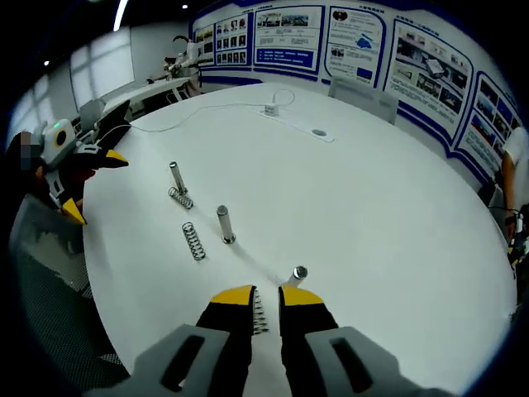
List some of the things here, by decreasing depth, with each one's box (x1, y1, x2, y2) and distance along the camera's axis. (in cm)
- white desk: [103, 78, 189, 115], 123.9 cm
- gray mesh chair: [328, 78, 398, 124], 73.2 cm
- white plug adapter: [264, 103, 279, 117], 47.2 cm
- metal spring: [168, 187, 193, 209], 24.0 cm
- silver metal pin: [169, 161, 188, 195], 21.7 cm
- silver metal pin: [217, 205, 236, 244], 20.0 cm
- metal spring: [182, 222, 206, 261], 19.4 cm
- metal spring: [253, 289, 269, 335], 14.5 cm
- silver metal pin: [284, 265, 308, 287], 13.0 cm

